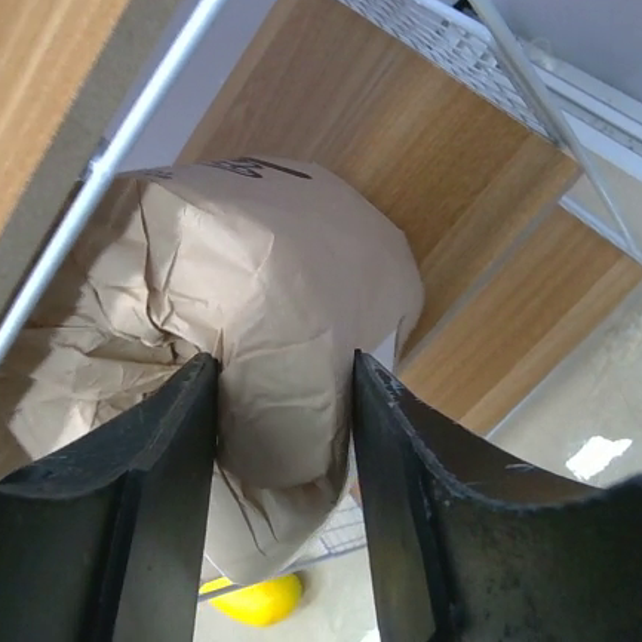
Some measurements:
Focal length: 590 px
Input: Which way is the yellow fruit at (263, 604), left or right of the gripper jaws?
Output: left
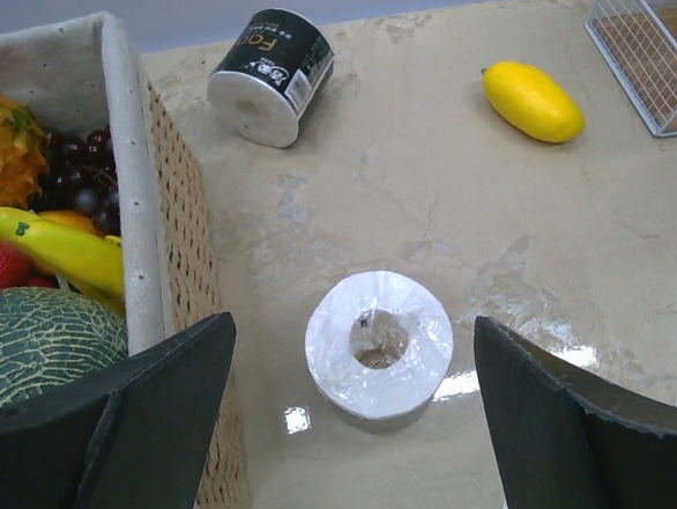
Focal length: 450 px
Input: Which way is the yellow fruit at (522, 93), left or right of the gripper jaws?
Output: right
